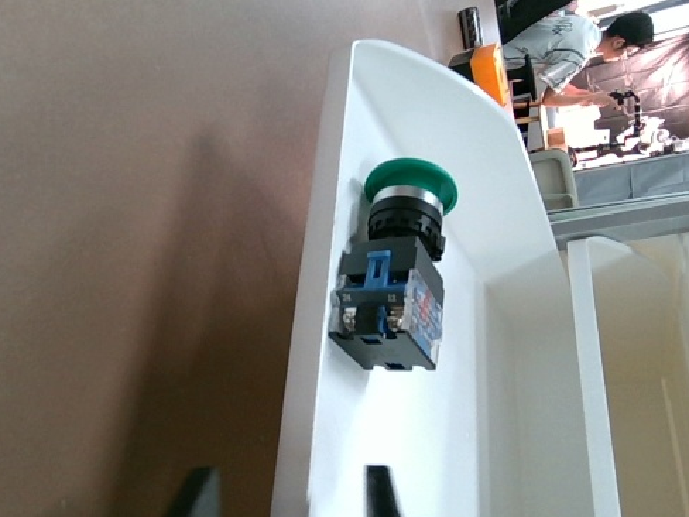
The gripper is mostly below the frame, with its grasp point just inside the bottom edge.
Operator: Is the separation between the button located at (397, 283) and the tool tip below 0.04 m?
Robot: no
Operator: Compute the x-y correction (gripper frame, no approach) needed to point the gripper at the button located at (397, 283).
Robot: right by 0.034 m, up by 0.062 m
